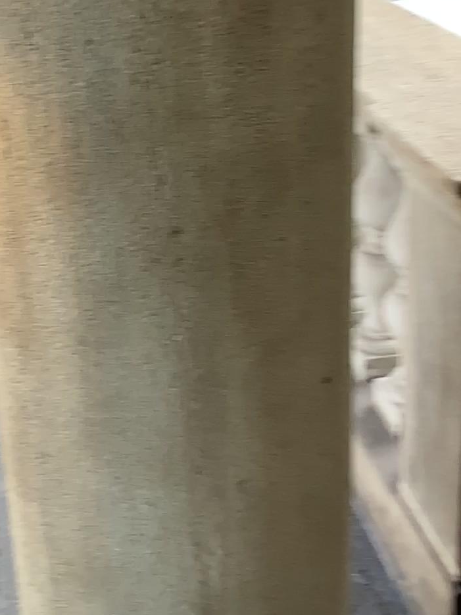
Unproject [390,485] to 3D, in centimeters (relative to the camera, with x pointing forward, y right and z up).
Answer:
(220, 32, -36)

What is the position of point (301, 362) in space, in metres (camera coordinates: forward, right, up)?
(1.08, 0.07, -0.05)

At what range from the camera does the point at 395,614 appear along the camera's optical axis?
6.67ft

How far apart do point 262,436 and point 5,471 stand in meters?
0.29

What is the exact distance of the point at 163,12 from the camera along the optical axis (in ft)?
2.80

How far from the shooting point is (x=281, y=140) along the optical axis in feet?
3.10

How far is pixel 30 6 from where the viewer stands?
87cm

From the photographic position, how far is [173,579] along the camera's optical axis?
3.72 feet

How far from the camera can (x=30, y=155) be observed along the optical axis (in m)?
0.93

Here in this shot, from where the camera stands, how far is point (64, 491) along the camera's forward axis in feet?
3.65

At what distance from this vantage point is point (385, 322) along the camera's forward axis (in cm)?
233

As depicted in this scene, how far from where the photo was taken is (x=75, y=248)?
964 mm

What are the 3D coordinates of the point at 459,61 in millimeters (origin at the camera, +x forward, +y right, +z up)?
(1976, 438, 468)
